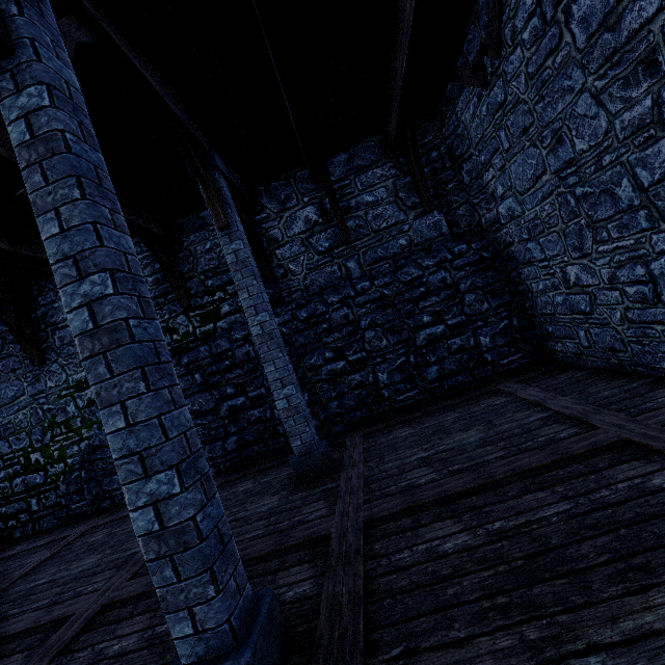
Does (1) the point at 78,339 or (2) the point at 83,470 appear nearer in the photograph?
(1) the point at 78,339

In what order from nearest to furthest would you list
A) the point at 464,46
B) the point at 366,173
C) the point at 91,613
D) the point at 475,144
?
the point at 91,613, the point at 464,46, the point at 475,144, the point at 366,173

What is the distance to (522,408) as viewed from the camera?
15.9 feet

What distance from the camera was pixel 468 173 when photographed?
7.09 m

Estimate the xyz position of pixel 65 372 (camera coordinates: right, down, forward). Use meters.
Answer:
(-6.67, 1.00, 8.32)

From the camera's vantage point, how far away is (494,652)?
175 cm

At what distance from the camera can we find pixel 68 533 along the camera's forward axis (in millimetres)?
7012

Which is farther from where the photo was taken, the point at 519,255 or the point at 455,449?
the point at 519,255

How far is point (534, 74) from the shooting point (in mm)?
4477

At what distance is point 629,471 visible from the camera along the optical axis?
2.73m

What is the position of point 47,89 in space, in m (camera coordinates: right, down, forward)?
(-1.74, -1.48, 2.03)

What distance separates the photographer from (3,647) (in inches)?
139

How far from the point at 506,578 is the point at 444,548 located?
0.54 m

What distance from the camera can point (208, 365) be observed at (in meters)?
7.62

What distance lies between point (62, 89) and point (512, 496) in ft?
15.0

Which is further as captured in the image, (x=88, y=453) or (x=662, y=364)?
(x=88, y=453)

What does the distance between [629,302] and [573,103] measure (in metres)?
2.60

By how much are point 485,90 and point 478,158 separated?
4.00ft

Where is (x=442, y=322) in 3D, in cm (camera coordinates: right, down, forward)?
(232, -21, 704)

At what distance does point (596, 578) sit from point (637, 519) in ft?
2.05

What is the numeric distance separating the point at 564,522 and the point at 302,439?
11.4 feet

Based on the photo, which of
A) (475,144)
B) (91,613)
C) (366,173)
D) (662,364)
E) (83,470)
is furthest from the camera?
(83,470)

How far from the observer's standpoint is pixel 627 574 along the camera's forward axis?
1897 mm
